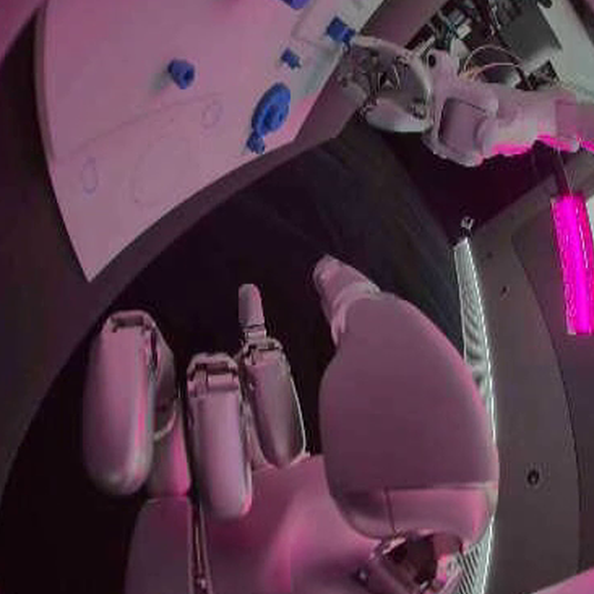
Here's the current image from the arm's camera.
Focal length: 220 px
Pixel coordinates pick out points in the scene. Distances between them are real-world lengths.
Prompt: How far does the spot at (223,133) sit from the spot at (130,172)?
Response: 107 mm

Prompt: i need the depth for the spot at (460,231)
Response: 2152 mm

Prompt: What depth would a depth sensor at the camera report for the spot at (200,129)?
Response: 173 mm

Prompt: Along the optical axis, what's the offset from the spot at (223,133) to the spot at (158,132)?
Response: -74 mm

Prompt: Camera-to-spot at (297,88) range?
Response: 252 mm

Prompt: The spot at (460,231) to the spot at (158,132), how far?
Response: 2916 mm

